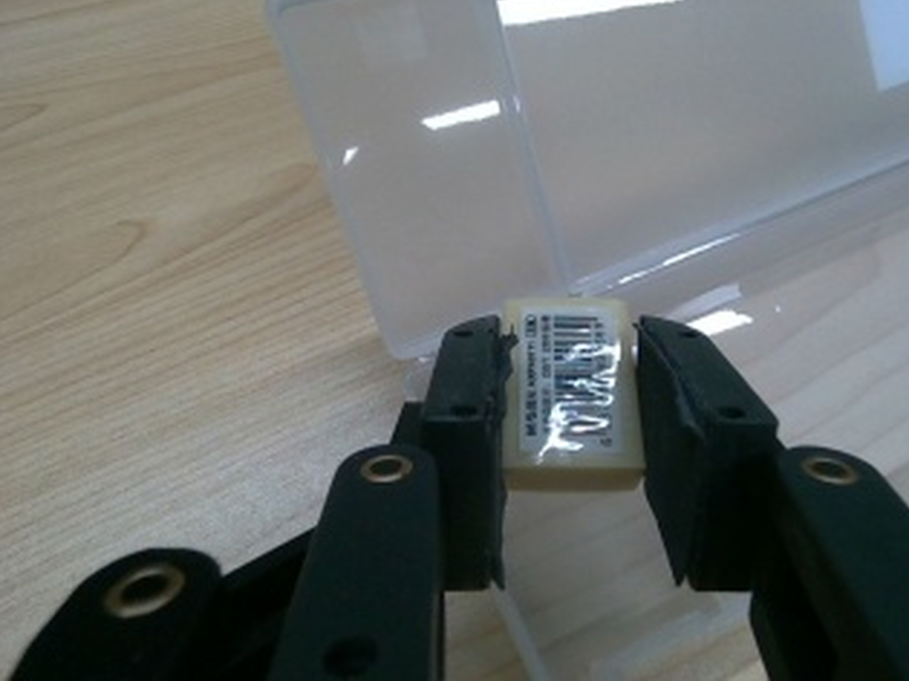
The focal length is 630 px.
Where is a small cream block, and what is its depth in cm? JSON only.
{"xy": [572, 445], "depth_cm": 9.4}
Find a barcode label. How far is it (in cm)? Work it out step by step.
Pixel: (569, 339)
Edge pixels: (520, 380), (616, 380)
Size in pixels = 616 - 520 = 96 px
Physical size ~ 1.6 cm
Depth = focal length * physical size / size in pixels = 630 * 1.6 / 96 = 10.5 cm
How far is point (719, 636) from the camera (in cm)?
12.6
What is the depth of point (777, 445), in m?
0.075
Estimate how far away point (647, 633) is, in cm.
12.6
